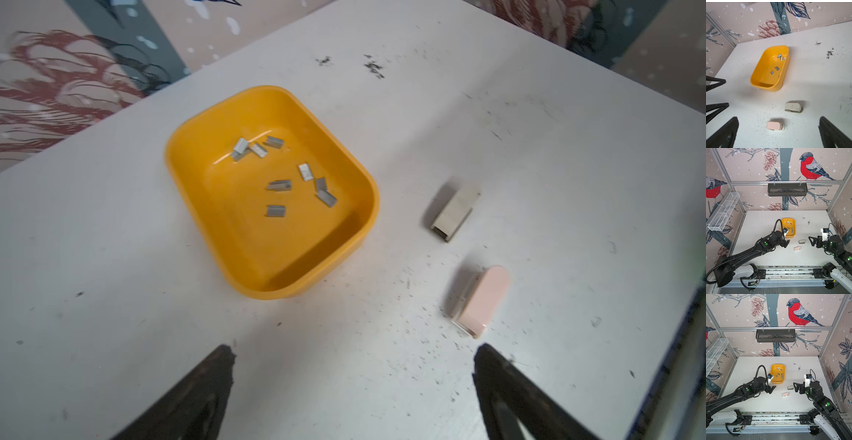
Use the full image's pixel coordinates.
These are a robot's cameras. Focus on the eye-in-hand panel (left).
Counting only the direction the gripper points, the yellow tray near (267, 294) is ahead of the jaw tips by 3.8 inches.
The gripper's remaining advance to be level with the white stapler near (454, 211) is 7.2 inches.
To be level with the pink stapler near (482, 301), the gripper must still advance 4.3 inches.
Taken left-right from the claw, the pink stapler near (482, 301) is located 4.9 inches right.
